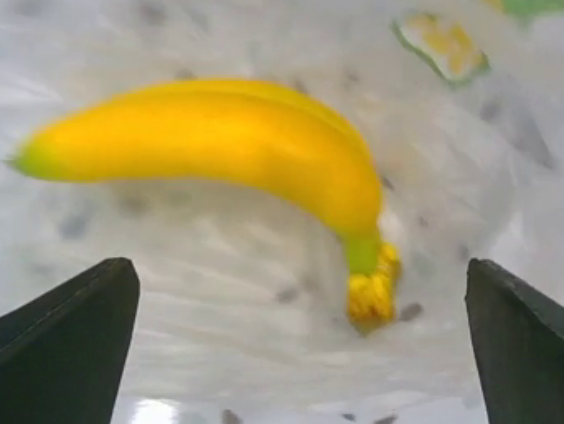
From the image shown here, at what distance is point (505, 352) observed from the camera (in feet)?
0.38

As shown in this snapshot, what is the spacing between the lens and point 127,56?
1.197 feet

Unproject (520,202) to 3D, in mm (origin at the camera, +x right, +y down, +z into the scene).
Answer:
(134, -6, 352)

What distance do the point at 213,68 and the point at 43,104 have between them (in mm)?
96

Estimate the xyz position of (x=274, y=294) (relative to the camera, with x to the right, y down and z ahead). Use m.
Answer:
(-0.003, 0.044, 0.350)

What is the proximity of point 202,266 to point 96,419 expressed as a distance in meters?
0.22

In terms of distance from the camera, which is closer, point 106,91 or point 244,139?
point 244,139

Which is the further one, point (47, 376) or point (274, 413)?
point (274, 413)

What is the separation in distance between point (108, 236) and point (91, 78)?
0.09 metres

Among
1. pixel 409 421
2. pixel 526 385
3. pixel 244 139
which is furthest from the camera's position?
pixel 409 421

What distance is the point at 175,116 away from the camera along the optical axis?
26.5cm

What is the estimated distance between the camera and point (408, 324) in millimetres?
347

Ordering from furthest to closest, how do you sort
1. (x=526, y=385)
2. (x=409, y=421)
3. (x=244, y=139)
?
(x=409, y=421)
(x=244, y=139)
(x=526, y=385)

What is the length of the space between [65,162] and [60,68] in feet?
0.40

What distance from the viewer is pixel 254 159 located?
10.09 inches

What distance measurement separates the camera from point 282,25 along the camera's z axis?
365 mm

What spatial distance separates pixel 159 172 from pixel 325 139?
0.07 meters

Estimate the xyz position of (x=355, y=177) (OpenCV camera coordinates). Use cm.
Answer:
(3.1, -1.5, 26.8)

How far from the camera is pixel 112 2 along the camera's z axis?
1.208 ft

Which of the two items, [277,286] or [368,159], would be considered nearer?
[368,159]

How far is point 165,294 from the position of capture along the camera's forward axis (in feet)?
1.15

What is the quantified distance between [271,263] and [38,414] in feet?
0.82

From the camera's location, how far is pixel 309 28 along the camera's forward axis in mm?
364
